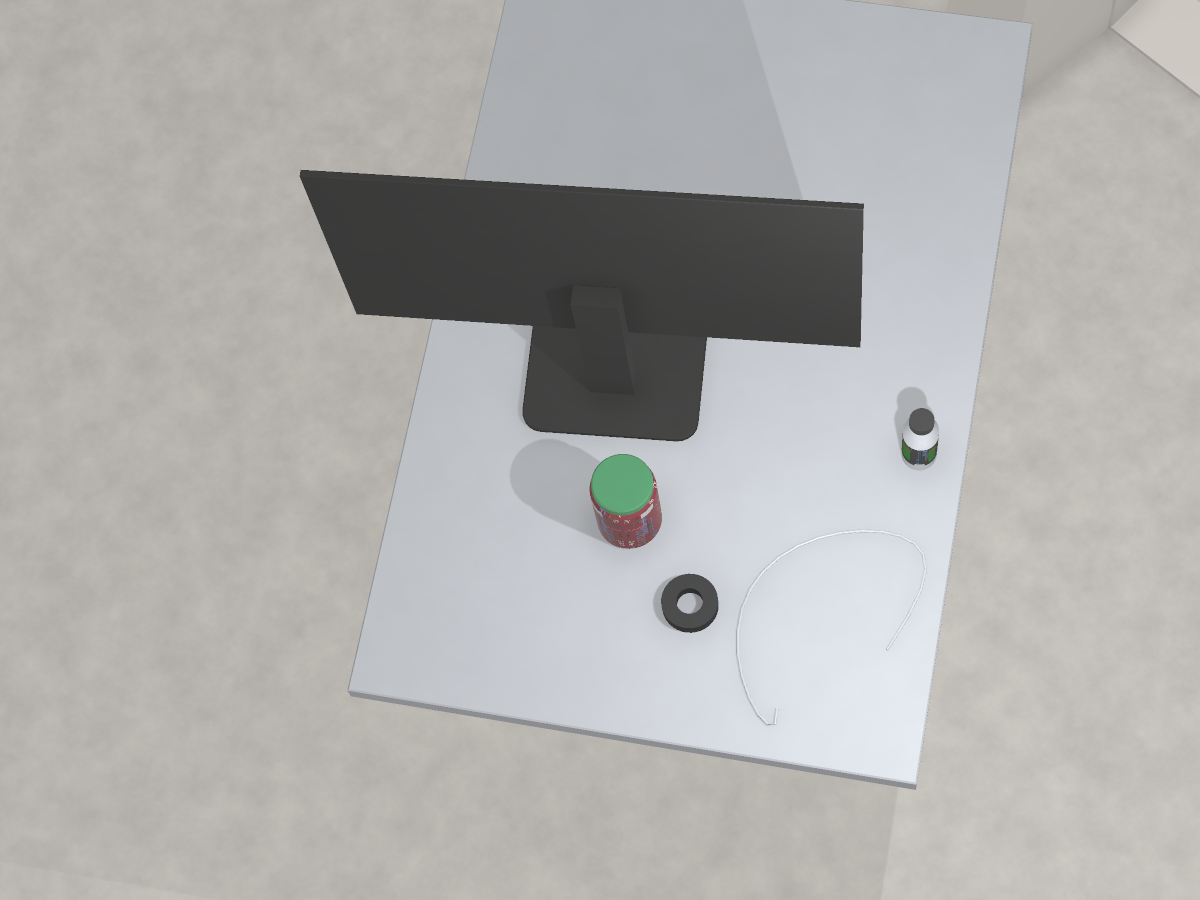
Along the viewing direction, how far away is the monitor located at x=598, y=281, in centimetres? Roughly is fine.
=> roughly 312 cm
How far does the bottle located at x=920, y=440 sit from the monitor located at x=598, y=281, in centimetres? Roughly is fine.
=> roughly 44 cm
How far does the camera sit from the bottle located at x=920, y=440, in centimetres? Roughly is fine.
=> roughly 323 cm
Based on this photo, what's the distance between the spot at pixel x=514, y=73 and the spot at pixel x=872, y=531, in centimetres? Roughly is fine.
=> roughly 78 cm
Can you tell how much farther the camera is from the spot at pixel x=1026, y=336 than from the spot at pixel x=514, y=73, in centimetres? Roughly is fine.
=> roughly 70 cm
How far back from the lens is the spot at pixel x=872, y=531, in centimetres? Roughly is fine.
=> roughly 329 cm
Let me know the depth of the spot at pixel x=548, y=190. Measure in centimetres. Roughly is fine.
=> roughly 291 cm
